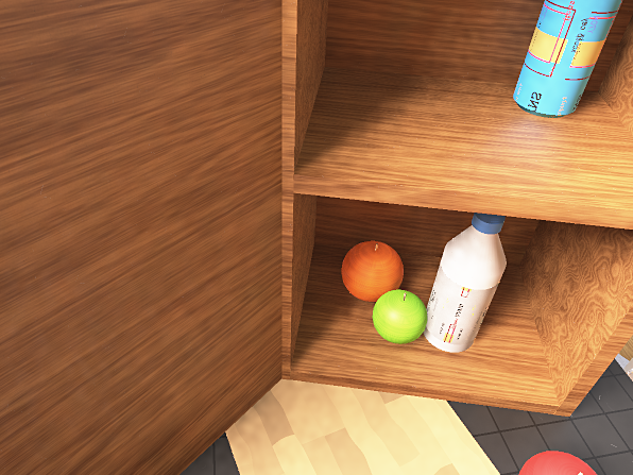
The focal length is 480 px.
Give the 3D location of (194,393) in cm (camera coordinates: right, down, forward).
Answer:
(-10.7, 13.8, 41.9)

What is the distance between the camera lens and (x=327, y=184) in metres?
0.37

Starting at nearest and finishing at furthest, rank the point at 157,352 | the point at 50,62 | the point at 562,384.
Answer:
the point at 50,62 → the point at 157,352 → the point at 562,384

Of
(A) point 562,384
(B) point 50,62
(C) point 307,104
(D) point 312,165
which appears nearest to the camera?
(B) point 50,62

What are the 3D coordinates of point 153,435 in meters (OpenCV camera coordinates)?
(-0.137, 0.165, 0.398)

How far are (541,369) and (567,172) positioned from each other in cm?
27.5

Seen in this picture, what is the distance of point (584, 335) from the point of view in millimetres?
491

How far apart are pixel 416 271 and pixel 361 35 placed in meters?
0.33

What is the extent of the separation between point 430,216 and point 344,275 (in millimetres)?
153

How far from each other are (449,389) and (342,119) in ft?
1.05

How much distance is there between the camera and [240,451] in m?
0.49

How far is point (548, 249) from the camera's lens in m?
0.60

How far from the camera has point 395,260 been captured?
1.957ft

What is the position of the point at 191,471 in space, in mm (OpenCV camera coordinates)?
(-124, 232, 472)

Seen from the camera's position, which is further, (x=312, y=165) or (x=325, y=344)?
(x=325, y=344)

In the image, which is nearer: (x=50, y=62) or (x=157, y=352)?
(x=50, y=62)

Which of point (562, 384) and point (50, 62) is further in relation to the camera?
point (562, 384)

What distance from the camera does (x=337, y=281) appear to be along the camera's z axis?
657 mm

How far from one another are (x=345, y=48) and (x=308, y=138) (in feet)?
0.56

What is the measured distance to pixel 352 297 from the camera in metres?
0.64

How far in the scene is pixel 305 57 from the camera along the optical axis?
1.184ft

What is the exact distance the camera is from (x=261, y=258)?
0.40 metres

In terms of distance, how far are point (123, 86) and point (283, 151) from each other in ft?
0.47
